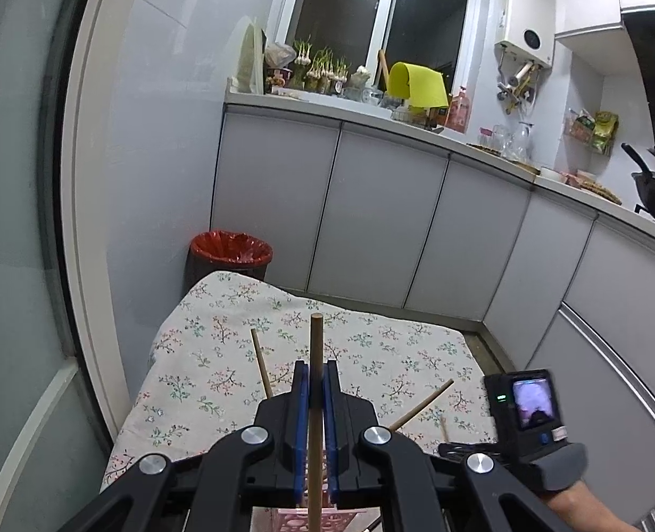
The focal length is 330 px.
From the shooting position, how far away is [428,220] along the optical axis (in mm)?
1150

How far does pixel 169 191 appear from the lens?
70.7 centimetres

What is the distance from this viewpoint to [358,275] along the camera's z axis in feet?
4.015

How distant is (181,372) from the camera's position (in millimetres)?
420

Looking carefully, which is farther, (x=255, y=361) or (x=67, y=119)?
(x=255, y=361)

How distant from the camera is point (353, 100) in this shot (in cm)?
150.7

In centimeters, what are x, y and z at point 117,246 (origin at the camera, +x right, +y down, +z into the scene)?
(-38.0, -4.2, 50.8)

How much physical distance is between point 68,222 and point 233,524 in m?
0.270

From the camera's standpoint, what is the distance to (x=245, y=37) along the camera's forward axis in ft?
3.063

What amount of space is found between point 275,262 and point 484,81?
145.8cm

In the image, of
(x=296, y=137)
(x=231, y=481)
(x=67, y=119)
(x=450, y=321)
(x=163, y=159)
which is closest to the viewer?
(x=231, y=481)

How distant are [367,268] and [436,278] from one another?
28.5cm

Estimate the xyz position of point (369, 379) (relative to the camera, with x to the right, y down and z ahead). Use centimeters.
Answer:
(7.0, 18.8, 52.1)

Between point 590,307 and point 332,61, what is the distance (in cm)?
154.0

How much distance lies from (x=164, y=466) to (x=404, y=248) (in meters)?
1.183

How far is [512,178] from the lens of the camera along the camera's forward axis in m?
1.090

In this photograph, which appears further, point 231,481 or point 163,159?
point 163,159

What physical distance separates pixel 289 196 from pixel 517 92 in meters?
1.382

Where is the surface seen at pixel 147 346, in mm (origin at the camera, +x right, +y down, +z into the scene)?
(-438, 189, 693)

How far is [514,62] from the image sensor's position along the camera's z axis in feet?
4.309

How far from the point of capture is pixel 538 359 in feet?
3.042

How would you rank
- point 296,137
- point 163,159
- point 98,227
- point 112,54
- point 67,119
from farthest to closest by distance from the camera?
1. point 296,137
2. point 163,159
3. point 98,227
4. point 112,54
5. point 67,119
